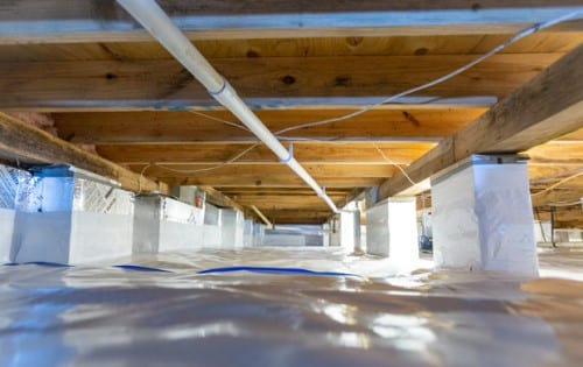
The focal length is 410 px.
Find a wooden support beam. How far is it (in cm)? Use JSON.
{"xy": [269, 118], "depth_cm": 221.9}
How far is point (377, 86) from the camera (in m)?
1.72
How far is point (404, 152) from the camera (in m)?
2.80
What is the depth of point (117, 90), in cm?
178.0
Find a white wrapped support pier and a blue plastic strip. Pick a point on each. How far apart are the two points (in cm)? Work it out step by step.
White wrapped support pier: at (484, 217), depth ~ 194.7 cm
Blue plastic strip: at (274, 270), depth ~ 205.4 cm
Gap in the image plane ~ 102.8 cm
Depth gap = 205.4 - 194.7 = 10.7 cm
Distance = sqrt(gap in the image plane**2 + depth gap**2) = sqrt(102.8**2 + 10.7**2) = 103.4 cm
